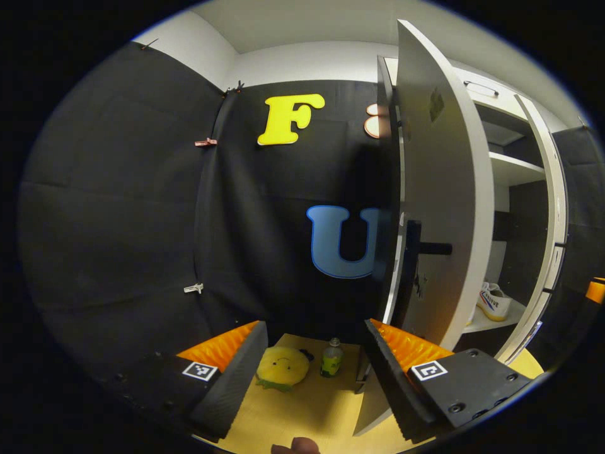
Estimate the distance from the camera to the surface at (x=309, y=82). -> 798 millimeters.
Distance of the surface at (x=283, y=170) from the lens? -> 832 millimeters.
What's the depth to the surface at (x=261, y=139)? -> 846 millimeters.
